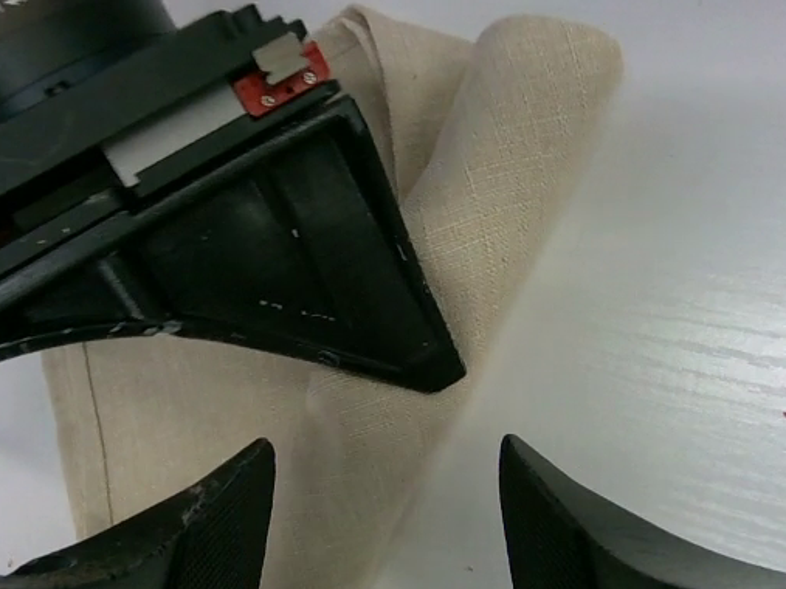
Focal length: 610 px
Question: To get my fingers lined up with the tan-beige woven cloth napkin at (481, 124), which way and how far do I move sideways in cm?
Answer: That's 2.9 cm right.

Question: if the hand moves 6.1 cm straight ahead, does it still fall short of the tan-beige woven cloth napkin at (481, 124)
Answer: yes

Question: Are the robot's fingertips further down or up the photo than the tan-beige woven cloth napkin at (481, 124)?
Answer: The robot's fingertips are further down in the photo.

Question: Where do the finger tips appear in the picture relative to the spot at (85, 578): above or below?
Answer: In the picture, the finger tips are above the spot at (85, 578).

